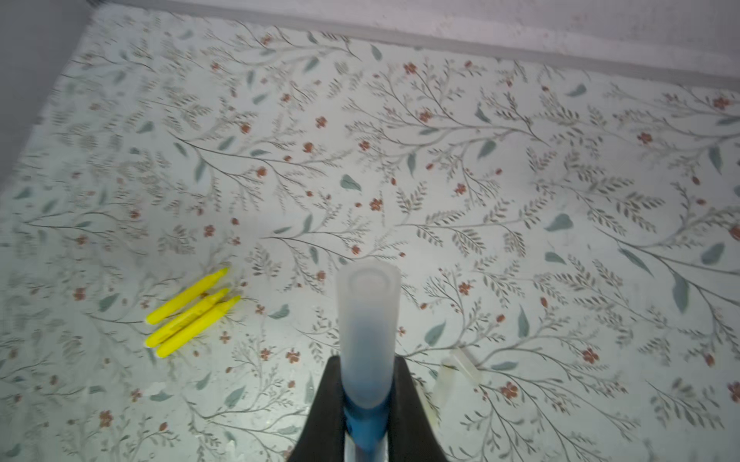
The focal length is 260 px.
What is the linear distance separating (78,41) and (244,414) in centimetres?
75.5

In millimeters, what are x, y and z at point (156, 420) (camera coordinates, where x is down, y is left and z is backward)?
(226, 262, -321)

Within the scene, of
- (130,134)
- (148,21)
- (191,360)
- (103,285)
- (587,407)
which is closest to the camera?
(587,407)

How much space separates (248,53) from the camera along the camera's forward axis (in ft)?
1.38

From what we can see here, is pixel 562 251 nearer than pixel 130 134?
Yes

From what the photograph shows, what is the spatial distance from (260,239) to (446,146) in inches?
10.86

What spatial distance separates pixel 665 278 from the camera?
0.913 ft

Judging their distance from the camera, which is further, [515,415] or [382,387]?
[515,415]

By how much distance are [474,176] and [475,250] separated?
8.9 cm

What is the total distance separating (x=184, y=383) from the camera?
326 mm

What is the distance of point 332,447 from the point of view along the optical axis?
0.06 meters

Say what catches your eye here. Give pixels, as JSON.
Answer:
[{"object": "whitish translucent pen cap", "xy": [368, 320]}]

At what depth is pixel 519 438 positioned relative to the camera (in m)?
0.27

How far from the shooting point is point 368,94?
37.5cm

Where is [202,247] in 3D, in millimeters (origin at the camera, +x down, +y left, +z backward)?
(28, 230, -361)

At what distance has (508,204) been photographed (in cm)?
31.7

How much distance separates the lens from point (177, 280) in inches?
14.03

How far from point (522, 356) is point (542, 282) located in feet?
0.26
